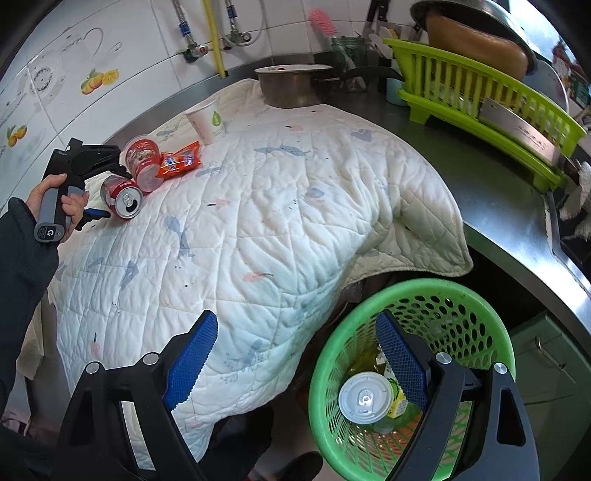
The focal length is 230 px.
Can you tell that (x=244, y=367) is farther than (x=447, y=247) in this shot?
No

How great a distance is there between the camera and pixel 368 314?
0.251 meters

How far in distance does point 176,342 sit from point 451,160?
42.0cm

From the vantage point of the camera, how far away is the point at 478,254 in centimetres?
23.6

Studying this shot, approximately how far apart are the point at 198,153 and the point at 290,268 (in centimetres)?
33.2

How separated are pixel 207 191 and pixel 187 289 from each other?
0.522ft

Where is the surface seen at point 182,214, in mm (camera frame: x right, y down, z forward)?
(-159, -53, 291)

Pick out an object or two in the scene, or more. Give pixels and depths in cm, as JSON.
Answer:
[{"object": "green basket", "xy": [480, 307], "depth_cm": 21.9}, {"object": "snack wrapper", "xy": [179, 161], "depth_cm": 33.7}, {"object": "lidded cup", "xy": [366, 398], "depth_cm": 31.7}]

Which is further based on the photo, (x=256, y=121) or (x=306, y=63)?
(x=306, y=63)

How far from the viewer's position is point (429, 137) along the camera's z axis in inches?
13.13

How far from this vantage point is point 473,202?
23.7 centimetres

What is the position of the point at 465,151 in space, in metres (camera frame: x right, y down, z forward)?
(0.316, -0.185, 0.302)

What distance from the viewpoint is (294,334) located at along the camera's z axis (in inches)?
10.85

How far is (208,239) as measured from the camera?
25.4 cm

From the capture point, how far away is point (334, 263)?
0.795 ft

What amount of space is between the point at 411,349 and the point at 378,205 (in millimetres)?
213

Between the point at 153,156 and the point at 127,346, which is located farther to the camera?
the point at 153,156

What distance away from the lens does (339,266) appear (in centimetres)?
25.6
